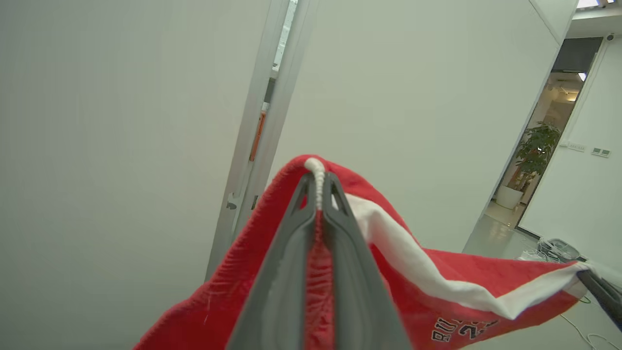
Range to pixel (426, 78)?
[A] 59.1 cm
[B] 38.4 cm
[A]

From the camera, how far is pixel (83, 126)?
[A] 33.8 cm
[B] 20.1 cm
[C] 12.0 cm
[A]

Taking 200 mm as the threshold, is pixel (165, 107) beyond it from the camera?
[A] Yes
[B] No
[A]

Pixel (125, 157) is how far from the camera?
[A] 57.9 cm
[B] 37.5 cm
[B]

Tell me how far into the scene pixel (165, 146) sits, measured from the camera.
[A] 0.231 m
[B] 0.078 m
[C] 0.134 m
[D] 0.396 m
[D]

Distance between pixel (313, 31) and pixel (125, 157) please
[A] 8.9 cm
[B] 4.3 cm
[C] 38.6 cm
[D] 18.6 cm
[C]

